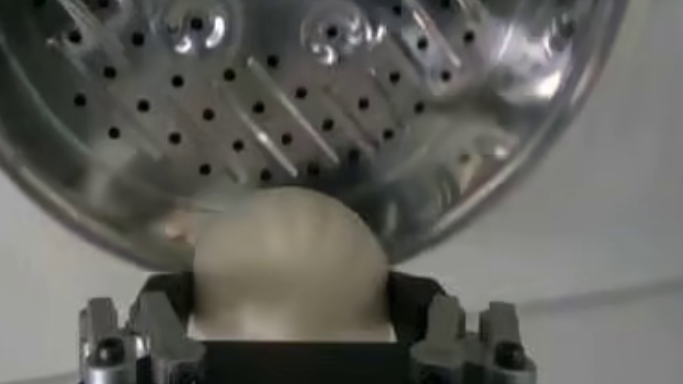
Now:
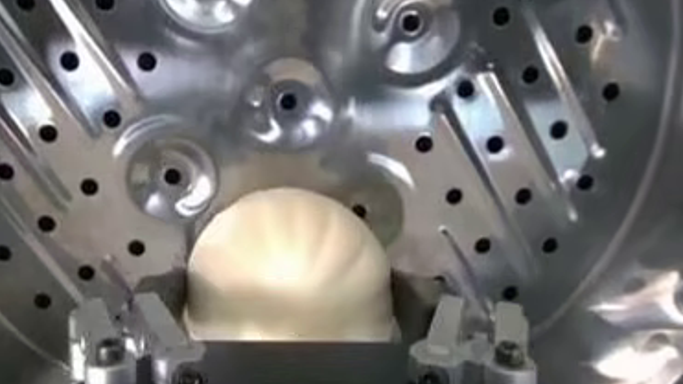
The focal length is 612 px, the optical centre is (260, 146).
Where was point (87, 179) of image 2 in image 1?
[135, 33]
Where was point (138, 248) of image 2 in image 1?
[179, 81]
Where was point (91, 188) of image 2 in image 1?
[139, 40]
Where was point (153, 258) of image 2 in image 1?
[190, 87]
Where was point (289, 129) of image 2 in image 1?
out of view
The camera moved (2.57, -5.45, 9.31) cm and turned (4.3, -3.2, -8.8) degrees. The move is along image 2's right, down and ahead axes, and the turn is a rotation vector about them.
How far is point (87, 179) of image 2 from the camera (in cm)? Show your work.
Match in image 1: (135, 33)
Lens distortion: small
Corrected for the turn = (135, 33) rotated by (-4.3, 3.2, 8.8) degrees = (186, 66)
Parallax in y = 66 - 179 = -113 px
Pixels from centre = 66 - 146 = -80 px
Depth = (focal length * move down - pixels from centre * move ahead) / parallax = (612 * (-5.45) - (-80) * 9.31) / (-113) = (-3335.4 - (-744.8)) / (-113) = -2590.6 / (-113) = 22.9 cm
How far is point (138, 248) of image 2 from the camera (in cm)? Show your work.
Match in image 1: (179, 81)
Lens distortion: small
Corrected for the turn = (179, 81) rotated by (-4.3, 3.2, 8.8) degrees = (221, 118)
Parallax in y = 118 - 248 = -130 px
Pixels from centre = 118 - 146 = -28 px
Depth = (focal length * move down - pixels from centre * move ahead) / parallax = (612 * (-5.45) - (-28) * 9.31) / (-130) = (-3335.4 - (-260.68)) / (-130) = -3074.72 / (-130) = 23.7 cm
